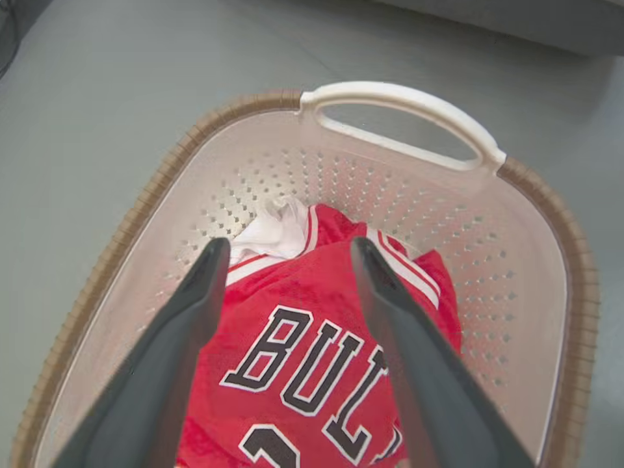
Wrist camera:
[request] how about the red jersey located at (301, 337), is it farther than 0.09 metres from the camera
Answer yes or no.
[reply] yes
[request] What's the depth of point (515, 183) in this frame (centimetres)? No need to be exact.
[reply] Roughly 17 centimetres.
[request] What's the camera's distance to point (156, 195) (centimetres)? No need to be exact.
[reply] 18 centimetres or so.
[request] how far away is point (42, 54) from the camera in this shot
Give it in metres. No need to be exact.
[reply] The camera is 0.41 metres from point (42, 54).
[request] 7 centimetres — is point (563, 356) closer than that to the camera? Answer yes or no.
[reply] no
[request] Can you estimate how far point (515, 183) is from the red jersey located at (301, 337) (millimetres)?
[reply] That's roughly 150 millimetres.
